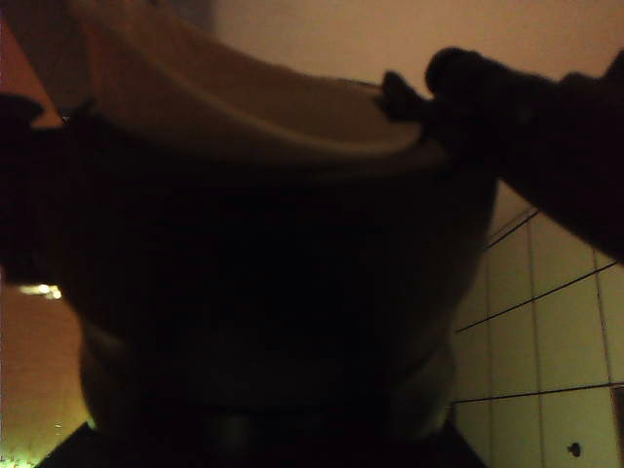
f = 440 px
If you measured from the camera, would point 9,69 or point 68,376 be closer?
point 9,69
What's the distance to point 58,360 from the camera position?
about 0.720 m
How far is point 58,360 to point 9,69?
about 0.464 m
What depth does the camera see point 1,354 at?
about 0.547 m
